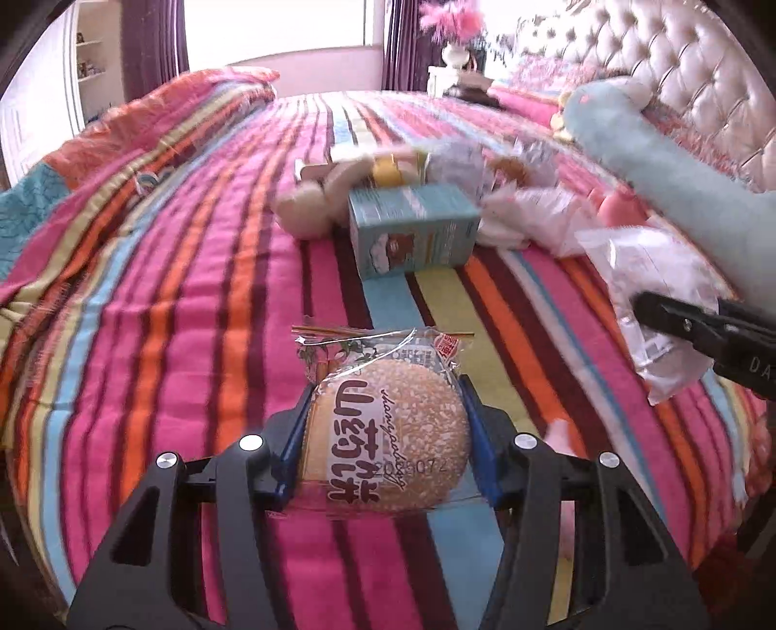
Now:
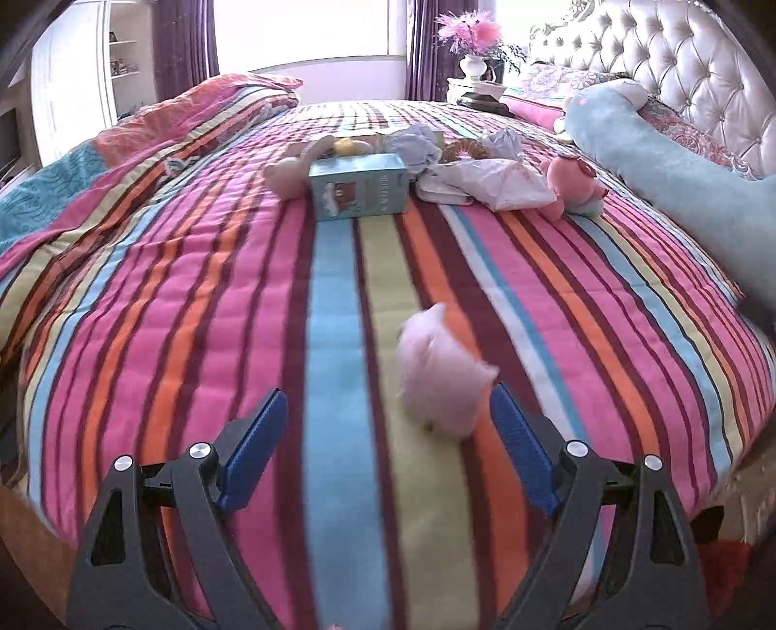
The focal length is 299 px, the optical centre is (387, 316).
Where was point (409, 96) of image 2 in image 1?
[386, 86]
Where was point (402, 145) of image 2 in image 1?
[457, 174]
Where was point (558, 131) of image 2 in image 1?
[556, 128]
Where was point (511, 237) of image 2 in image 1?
[580, 293]
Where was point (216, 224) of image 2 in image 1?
[216, 281]
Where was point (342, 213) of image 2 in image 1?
[394, 269]
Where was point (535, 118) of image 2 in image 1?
[528, 112]
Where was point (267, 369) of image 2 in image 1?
[378, 532]
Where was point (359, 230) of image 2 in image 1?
[422, 298]
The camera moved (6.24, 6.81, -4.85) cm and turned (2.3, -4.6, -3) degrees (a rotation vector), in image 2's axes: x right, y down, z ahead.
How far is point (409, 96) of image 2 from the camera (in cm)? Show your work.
In image 1: (386, 86)
Lens distortion: too large to triangulate
Depth ≈ 205.8 cm
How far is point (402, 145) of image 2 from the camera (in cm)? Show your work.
In image 1: (457, 174)
Lens distortion: too large to triangulate
Depth ≈ 26.1 cm
